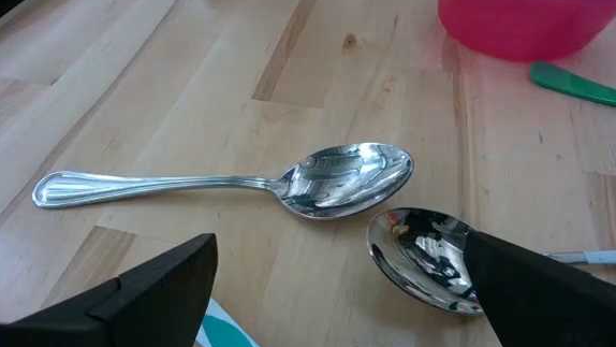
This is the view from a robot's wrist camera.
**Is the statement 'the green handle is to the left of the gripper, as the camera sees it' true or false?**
false

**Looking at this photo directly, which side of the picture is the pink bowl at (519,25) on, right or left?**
right

